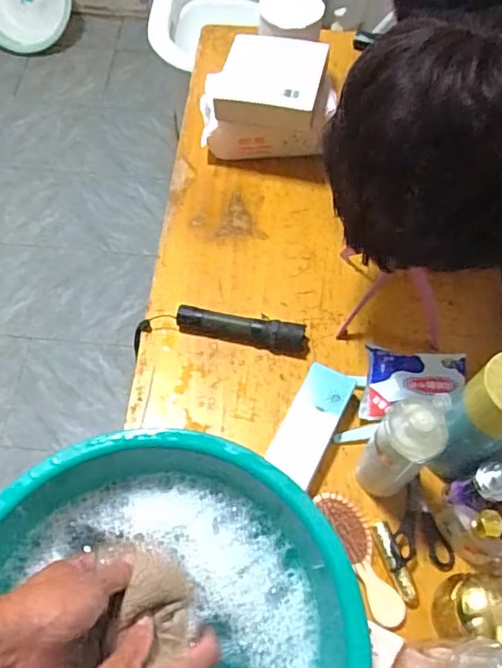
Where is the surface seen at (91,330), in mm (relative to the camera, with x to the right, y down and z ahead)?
(-464, -11, 1673)

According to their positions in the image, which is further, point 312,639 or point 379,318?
point 379,318

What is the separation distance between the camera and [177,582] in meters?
0.505

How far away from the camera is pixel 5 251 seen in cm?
180.0

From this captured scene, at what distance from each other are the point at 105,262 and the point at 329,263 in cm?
116.4

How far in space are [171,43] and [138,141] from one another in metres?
0.407

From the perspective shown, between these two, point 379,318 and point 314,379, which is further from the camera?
point 379,318

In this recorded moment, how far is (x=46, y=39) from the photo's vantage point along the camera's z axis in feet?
7.520

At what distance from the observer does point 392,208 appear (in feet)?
1.555

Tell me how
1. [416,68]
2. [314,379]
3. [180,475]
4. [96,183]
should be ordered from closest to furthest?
[416,68], [180,475], [314,379], [96,183]

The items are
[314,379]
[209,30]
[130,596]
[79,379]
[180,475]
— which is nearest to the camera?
[130,596]

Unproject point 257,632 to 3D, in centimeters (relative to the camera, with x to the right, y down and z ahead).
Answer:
(0.6, 26.3, 51.0)

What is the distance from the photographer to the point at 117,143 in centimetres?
206.6

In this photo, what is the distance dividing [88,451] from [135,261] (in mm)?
1329

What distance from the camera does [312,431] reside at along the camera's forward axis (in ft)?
2.049

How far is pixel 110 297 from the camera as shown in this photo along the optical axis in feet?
5.599

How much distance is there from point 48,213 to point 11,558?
1574 mm

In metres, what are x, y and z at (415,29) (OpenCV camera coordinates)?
(0.126, -0.234, 0.444)

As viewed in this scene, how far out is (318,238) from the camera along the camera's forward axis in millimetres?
780

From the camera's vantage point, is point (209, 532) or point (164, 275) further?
point (164, 275)

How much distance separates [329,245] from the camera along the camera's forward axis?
0.772 metres

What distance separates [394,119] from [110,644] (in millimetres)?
475

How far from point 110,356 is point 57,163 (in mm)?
828
